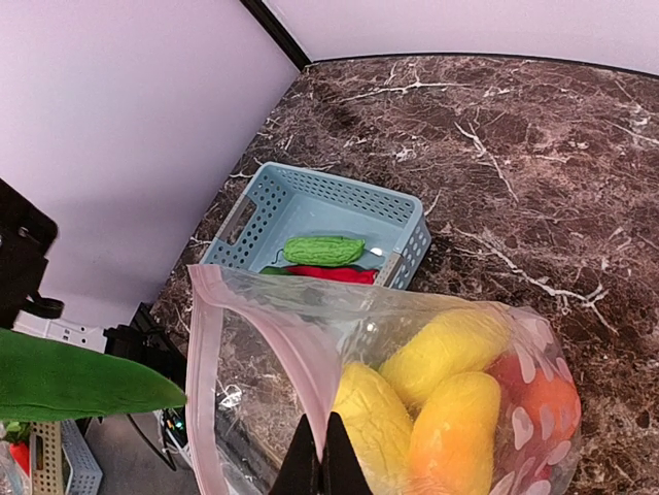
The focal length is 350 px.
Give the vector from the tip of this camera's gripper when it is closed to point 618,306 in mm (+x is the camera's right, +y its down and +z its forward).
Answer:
(305, 8, 174)

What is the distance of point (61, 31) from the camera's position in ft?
1.458

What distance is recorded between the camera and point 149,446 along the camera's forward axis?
525 mm

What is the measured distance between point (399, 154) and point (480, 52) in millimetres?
266

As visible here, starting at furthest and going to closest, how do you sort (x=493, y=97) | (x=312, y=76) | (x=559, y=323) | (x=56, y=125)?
(x=312, y=76)
(x=56, y=125)
(x=493, y=97)
(x=559, y=323)

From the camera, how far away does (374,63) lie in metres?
0.662

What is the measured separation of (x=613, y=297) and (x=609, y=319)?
0.024 metres

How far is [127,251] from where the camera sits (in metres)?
0.675

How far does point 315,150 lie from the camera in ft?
2.062

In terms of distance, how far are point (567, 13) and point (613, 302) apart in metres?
0.419

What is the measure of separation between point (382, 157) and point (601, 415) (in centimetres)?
45.6

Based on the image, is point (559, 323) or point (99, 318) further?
point (99, 318)

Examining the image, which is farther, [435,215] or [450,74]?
[450,74]

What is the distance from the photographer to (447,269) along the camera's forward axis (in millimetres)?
397

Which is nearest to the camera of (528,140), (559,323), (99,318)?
(559,323)

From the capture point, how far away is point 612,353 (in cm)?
25.5

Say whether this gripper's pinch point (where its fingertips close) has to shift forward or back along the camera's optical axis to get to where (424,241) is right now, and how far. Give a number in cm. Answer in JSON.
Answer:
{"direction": "forward", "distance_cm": 30.1}

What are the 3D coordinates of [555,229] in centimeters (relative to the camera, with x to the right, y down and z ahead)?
(26.8, -2.1, 34.1)

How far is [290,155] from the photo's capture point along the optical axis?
664 mm

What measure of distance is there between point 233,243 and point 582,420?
0.519 meters

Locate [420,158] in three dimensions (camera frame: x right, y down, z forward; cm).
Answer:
(14.6, -13.0, 49.0)

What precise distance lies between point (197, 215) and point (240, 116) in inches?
10.05

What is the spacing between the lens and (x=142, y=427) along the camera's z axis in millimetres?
560

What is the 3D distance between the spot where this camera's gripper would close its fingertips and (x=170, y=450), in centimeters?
56.1

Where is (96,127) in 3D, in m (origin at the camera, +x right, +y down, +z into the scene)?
(-0.432, -0.232, 0.560)

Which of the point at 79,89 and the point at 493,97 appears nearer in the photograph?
the point at 493,97

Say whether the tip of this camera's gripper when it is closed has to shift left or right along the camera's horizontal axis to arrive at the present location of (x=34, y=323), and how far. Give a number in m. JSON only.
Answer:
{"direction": "left", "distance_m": 0.413}
